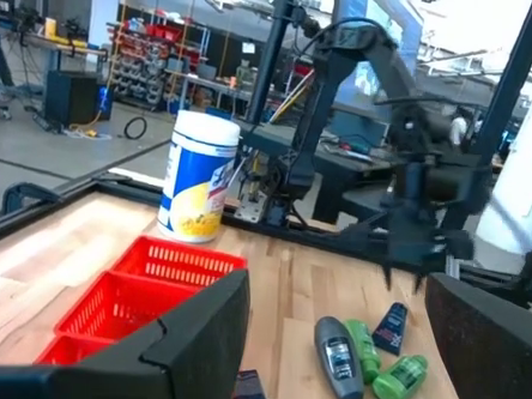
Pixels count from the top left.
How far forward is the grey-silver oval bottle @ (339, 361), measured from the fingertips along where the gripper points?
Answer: 25.5 cm along the approach axis.
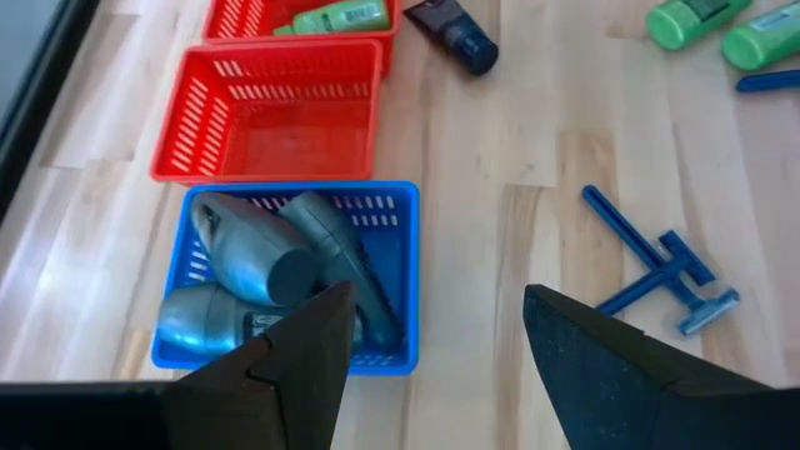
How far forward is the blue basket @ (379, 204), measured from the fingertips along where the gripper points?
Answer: 17.4 cm along the approach axis.
